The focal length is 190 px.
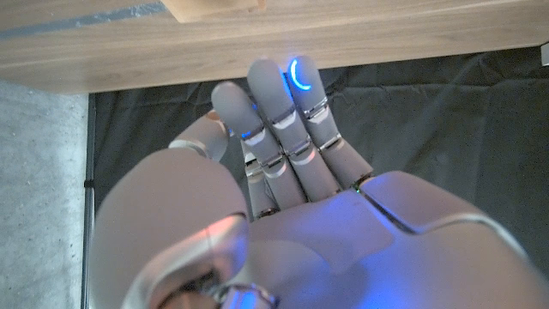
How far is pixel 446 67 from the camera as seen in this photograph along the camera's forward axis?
50.8 cm

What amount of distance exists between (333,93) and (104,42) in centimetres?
50.2

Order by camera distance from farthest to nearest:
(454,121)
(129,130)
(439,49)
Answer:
(129,130) → (454,121) → (439,49)

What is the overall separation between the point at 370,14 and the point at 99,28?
0.444 m

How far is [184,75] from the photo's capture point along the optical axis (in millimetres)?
482

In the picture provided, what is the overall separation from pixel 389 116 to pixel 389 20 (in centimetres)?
24.1

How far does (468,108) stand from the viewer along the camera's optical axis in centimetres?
50.7

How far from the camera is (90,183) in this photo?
655 mm

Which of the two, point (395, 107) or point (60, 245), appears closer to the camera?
point (395, 107)

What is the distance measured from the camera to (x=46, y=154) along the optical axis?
0.597 metres

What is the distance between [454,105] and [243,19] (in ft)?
1.890

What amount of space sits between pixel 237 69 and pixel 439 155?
1.881 ft

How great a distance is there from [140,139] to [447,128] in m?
0.888

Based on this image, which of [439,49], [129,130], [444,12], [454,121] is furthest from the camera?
[129,130]

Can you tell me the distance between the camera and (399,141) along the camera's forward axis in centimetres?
52.0

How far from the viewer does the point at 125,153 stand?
613 millimetres

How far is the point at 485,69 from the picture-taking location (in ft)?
1.649

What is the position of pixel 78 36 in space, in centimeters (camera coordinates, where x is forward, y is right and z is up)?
(31.8, -31.9, 18.8)

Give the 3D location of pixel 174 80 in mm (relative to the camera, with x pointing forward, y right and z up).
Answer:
(500, -251, 191)

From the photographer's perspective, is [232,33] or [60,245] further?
[60,245]

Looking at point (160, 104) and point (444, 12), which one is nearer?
point (444, 12)

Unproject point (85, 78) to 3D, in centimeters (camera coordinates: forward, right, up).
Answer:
(46.9, -45.4, 18.3)

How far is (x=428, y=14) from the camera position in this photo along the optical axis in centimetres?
33.3
